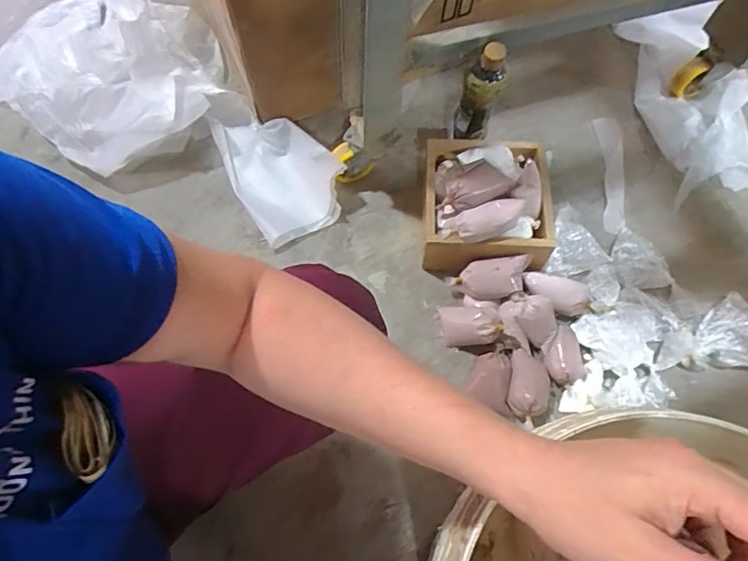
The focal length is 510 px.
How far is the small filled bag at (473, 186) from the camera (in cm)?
72.7
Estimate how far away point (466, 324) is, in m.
0.700
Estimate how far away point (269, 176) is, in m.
0.824
